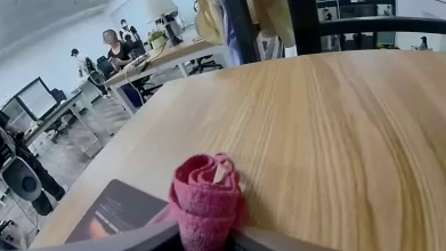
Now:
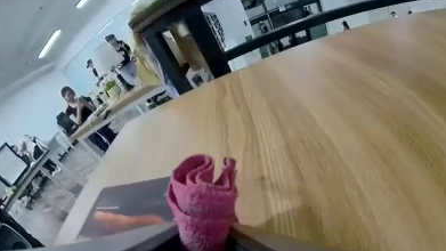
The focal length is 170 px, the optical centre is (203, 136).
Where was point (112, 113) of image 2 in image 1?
[152, 66]
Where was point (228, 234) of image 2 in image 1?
on the gripper
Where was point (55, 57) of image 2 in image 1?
[105, 0]
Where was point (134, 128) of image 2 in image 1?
[175, 92]
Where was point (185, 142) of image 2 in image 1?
[270, 150]
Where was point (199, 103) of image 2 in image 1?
[287, 82]
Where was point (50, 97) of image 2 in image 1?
[94, 40]
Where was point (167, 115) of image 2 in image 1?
[229, 87]
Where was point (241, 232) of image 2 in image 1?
on the gripper
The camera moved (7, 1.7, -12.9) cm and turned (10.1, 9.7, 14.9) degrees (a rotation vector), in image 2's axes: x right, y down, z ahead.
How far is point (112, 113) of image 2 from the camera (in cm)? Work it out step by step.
Match in image 1: (152, 66)
Lens distortion: too large to triangulate
Depth ≈ 99.4 cm
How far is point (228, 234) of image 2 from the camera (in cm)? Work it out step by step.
Match in image 1: it moves with the camera, so can't triangulate
Depth ≈ 8.3 cm
